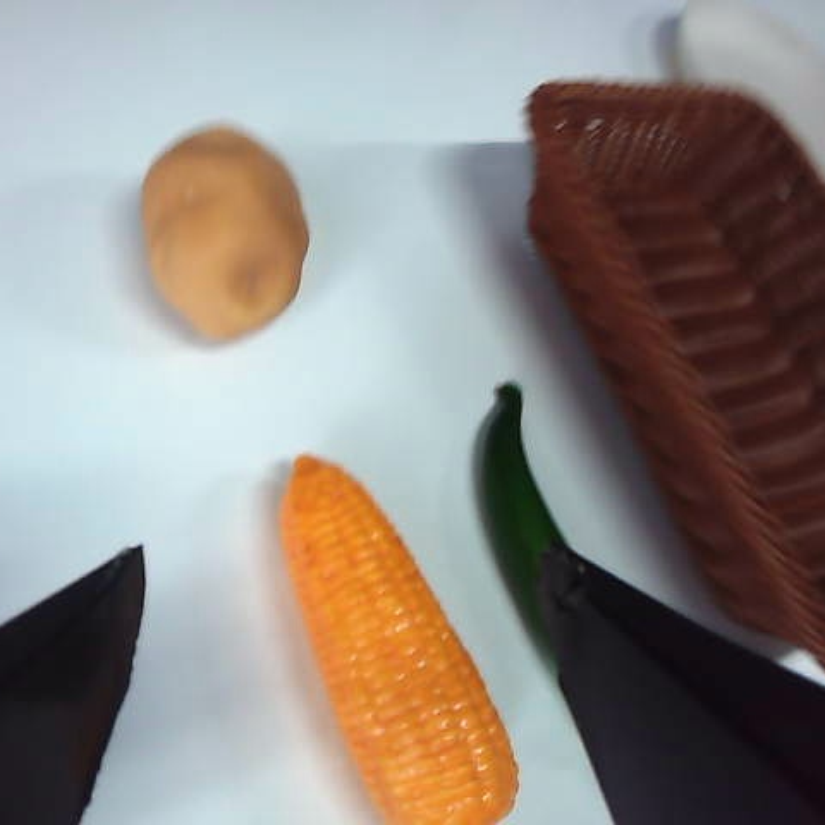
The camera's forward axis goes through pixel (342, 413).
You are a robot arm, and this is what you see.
Query: x, y, z in inches of the corn relative to the camera (x forward, y left, z up)?
Result: 9.3, -0.6, -2.8
Query: What is the position of the potato in inches, measured from the camera along the axes x forward, y left, z up?
Result: 11.1, 1.7, 2.6
